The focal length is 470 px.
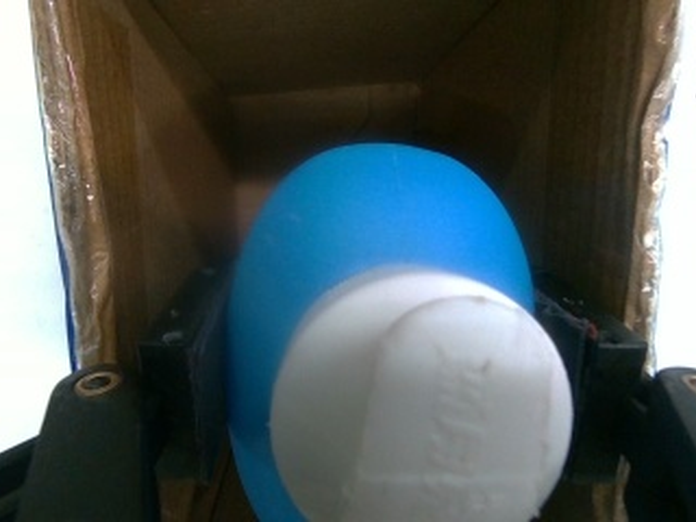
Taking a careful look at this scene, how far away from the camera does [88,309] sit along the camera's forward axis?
0.08m

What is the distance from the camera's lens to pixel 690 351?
266mm

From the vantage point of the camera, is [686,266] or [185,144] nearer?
[185,144]

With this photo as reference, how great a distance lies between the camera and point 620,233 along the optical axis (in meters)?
0.09

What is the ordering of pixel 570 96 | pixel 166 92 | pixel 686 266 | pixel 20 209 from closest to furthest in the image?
pixel 570 96 → pixel 166 92 → pixel 20 209 → pixel 686 266

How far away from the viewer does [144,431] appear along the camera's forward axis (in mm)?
58

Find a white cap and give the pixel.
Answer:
(383, 327)

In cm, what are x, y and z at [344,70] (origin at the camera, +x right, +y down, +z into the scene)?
(-0.2, -8.1, 20.0)

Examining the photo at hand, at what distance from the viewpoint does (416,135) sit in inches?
9.26

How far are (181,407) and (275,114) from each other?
19.1cm

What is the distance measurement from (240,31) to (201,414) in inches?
4.49

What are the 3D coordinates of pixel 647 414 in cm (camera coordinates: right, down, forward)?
(4.3, 2.2, 7.0)

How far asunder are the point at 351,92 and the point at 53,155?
0.595 feet

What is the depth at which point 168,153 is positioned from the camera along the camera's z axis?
122 millimetres

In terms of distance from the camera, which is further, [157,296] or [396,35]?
[396,35]

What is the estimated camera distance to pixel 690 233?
0.845ft

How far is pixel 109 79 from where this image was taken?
0.282 ft
